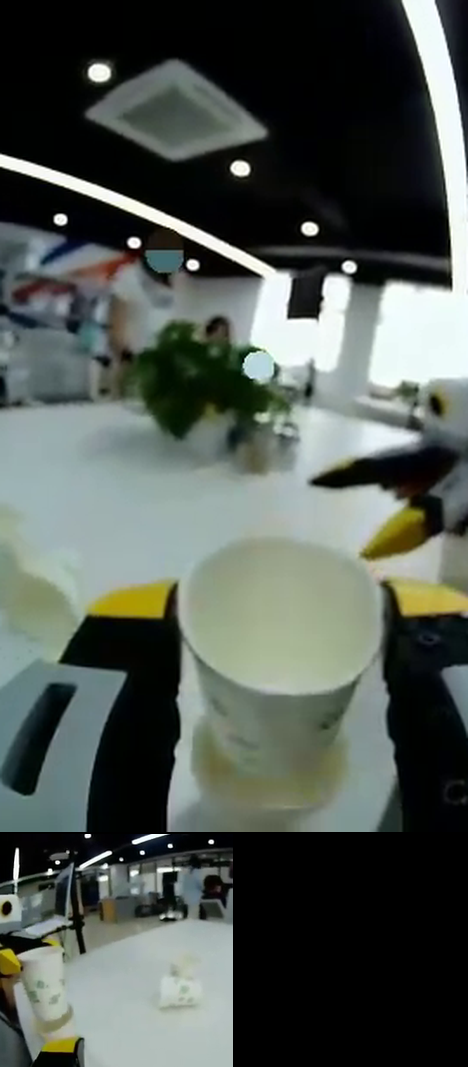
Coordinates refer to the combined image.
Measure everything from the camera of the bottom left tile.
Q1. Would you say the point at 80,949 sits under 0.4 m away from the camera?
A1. Nope

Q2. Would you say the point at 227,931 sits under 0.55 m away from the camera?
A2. Nope

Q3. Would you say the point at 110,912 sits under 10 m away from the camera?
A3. Yep

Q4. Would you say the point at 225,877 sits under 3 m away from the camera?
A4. Nope

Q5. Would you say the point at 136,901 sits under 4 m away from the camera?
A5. Nope

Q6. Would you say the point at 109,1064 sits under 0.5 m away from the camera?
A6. Yep

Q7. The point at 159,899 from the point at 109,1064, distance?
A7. Approximately 5.65 m

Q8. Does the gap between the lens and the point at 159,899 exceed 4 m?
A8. Yep

